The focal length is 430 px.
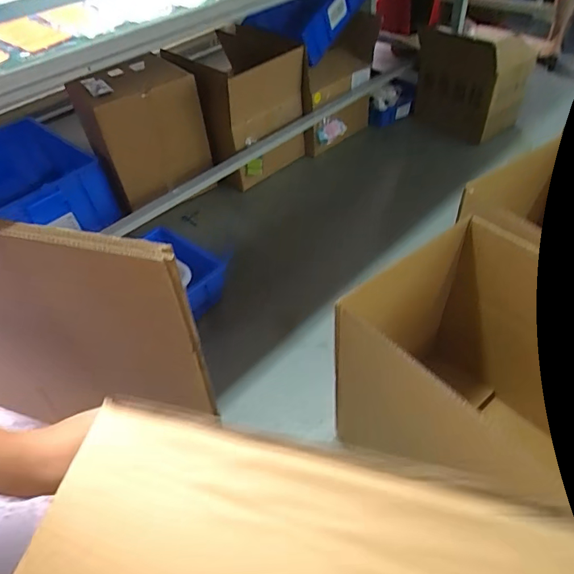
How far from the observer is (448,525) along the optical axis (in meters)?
0.18

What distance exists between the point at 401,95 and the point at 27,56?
158.9 centimetres

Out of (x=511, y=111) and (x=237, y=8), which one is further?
(x=511, y=111)

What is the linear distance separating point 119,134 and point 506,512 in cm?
149.1

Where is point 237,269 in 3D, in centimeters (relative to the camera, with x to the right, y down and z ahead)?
(-19.6, -6.9, 172.6)

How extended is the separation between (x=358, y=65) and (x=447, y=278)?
111.2 centimetres

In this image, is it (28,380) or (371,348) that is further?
(28,380)

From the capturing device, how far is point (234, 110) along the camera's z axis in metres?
1.47

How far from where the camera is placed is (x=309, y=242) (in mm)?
1758

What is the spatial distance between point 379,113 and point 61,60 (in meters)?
1.51

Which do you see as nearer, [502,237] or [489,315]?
[502,237]

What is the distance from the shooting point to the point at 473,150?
5.383 feet

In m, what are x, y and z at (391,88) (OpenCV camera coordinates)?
(0.430, -0.817, 1.784)

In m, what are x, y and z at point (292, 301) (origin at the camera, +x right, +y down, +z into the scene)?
(0.021, 0.057, 1.701)

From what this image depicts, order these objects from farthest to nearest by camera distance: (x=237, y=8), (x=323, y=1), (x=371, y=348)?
(x=323, y=1) > (x=237, y=8) > (x=371, y=348)

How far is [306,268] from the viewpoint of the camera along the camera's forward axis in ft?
5.67

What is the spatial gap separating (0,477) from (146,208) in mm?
1010

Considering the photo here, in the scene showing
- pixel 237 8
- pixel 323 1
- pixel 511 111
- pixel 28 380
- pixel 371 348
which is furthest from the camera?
pixel 511 111

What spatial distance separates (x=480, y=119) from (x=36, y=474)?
1790 millimetres

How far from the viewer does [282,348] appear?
115.1cm

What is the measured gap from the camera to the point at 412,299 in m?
0.80

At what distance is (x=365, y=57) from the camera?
1610 mm

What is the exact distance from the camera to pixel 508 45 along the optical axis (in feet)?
4.73
